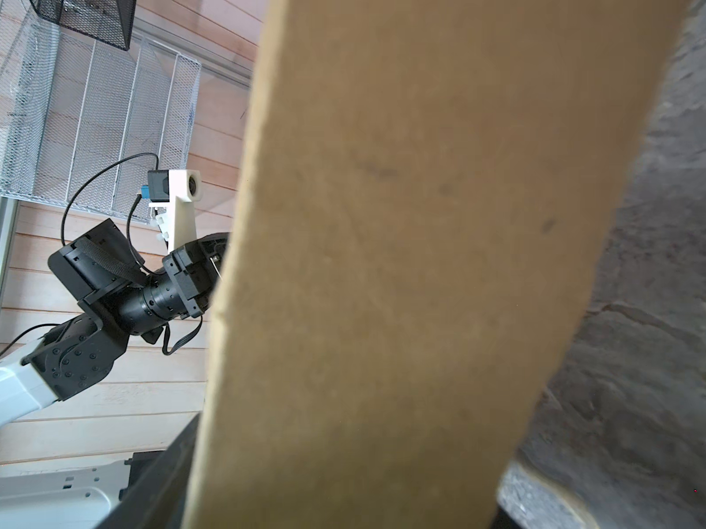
Looking through the camera, the spot at pixel (243, 31) is about 600 mm away.
The real-world distance between the spot at pixel (66, 504) and the spot at pixel (243, 31) is approximately 795 mm.
The spot at pixel (2, 140) sits 429 mm from the camera.
In this image, the depth of the spot at pixel (126, 132) is roughly 547 mm.
